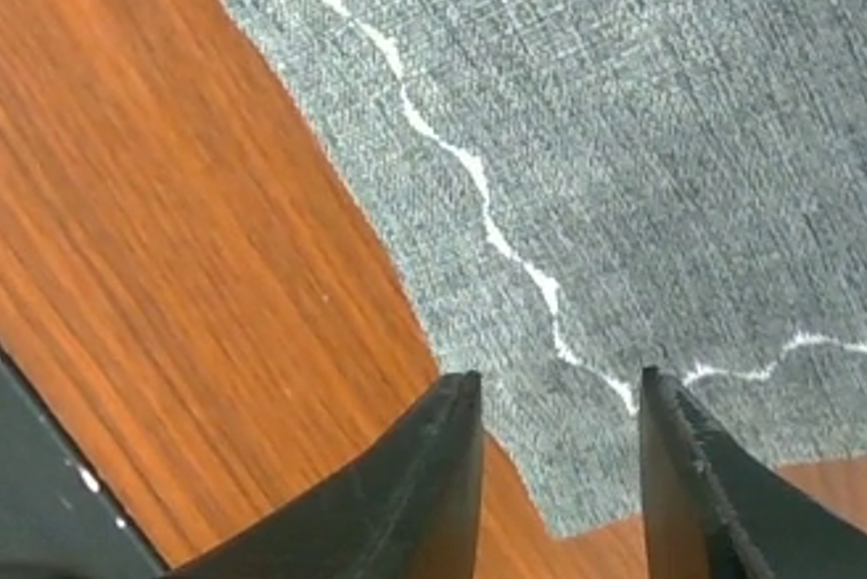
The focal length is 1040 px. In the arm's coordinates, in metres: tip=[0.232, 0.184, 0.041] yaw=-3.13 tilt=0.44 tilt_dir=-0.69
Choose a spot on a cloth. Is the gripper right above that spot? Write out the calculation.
Cloth: pixel (852, 19)
Going straight down, the gripper lands at: (623, 273)
Gap right in the image: about 0.031 m
Gap up in the image: about 0.049 m
Image right, in the arm's axes = (cos(yaw), sin(yaw)) = (cos(-3.13), sin(-3.13)) = (-1.000, -0.012)
Image up, in the arm's axes = (-sin(yaw), cos(yaw)) = (0.012, -1.000)
Move = gap right * image right + gap up * image up = 0.031 * (-1.000, -0.012) + 0.049 * (0.012, -1.000) = (-0.030, -0.049) m
Goal = tip + move = (0.232, 0.184) + (-0.030, -0.049) = (0.202, 0.135) m
Distance to move = sqrt((-0.030)^2 + (-0.049)^2) = 0.057 m
Lined up (within 0.02 m)? 0.057 >= 0.02, so no
